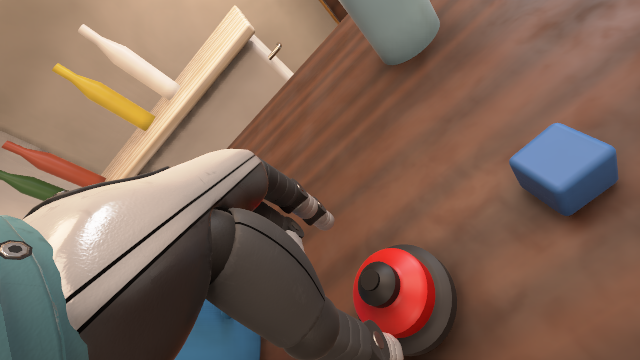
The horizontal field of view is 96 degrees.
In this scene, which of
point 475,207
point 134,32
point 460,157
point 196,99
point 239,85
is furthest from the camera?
point 134,32

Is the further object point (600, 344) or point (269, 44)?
point (269, 44)

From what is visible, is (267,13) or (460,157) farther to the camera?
(267,13)

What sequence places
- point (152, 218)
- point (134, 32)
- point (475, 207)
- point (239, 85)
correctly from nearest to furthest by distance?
point (152, 218) < point (475, 207) < point (239, 85) < point (134, 32)

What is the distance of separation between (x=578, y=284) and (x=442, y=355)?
82mm

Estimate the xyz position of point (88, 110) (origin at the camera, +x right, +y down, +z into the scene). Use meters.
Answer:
(-1.434, -0.430, 1.805)

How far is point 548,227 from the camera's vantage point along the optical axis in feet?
0.56

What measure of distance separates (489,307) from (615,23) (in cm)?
21.3

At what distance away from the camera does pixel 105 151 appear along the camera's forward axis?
1.97 m

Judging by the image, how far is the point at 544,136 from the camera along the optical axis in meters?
0.16

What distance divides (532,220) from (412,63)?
0.22 metres

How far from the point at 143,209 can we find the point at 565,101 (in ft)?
0.83

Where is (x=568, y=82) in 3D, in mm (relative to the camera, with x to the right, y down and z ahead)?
(173, -68, 203)

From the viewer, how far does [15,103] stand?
167.7 cm

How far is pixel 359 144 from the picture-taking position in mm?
322

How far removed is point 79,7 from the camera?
1528 mm

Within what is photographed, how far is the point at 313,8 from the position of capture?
1.85 metres

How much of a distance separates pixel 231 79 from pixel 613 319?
1.08 meters

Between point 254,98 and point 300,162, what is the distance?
2.587 feet

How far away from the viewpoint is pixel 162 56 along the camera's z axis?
5.774 feet

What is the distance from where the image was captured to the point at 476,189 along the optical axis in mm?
209

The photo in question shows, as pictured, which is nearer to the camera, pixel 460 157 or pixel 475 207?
pixel 475 207

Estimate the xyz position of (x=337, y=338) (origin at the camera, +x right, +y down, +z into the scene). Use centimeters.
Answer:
(0.6, 5.5, 10.1)
